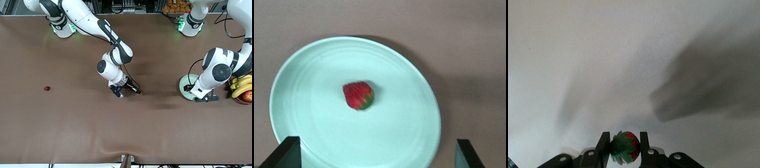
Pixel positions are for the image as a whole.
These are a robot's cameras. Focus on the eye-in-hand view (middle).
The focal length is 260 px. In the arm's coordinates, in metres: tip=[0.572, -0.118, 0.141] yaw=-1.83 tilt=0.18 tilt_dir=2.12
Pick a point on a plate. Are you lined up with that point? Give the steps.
Plate: at (400, 146)
Going straight down, the gripper lands at: (401, 82)
Offset right in the picture ≈ -0.002 m
Offset up in the picture ≈ -0.084 m
Picture right, in the arm's axes = (cos(yaw), sin(yaw)) = (cos(-1.83), sin(-1.83)) = (-0.256, -0.967)
Picture up, in the arm's axes = (-sin(yaw), cos(yaw)) = (0.967, -0.256)
Move = offset right × picture right + offset up × picture up = -0.002 × (-0.256, -0.967) + (-0.084) × (0.967, -0.256) = (-0.081, 0.023) m
Goal = tip + move = (0.572, -0.118) + (-0.081, 0.023) = (0.491, -0.095) m
Length of the move = √((-0.081)² + 0.023²) = 0.084 m
Lined up (within 0.02 m)? 0.084 ≥ 0.02, so no
